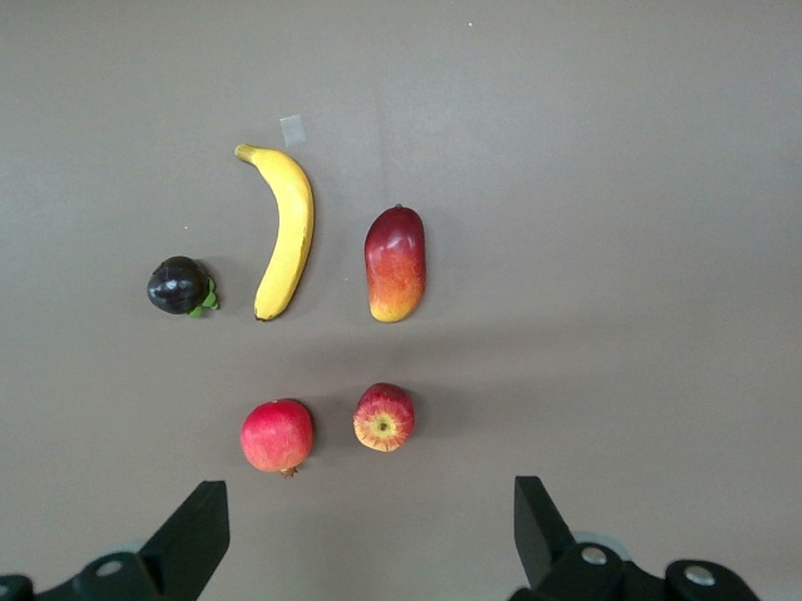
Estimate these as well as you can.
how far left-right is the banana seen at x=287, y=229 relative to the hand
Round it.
4 inches left
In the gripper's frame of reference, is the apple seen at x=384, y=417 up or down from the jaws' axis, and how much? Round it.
3 inches down
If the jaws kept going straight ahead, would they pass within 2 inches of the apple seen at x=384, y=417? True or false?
false
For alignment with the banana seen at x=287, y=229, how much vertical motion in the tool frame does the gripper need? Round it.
4 inches up
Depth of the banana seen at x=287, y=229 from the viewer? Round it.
approximately 20 inches
